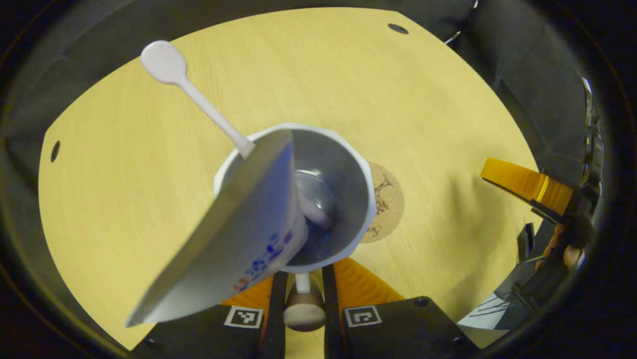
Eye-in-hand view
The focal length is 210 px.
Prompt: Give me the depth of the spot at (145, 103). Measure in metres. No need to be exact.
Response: 0.25 metres

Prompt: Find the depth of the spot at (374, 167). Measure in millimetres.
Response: 245 millimetres

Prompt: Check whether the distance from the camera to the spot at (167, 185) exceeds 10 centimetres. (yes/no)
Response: yes

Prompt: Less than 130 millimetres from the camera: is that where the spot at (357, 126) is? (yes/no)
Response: no

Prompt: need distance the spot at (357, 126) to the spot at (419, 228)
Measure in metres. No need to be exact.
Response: 0.17 metres

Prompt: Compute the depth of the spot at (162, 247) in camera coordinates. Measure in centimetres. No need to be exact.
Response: 19 centimetres

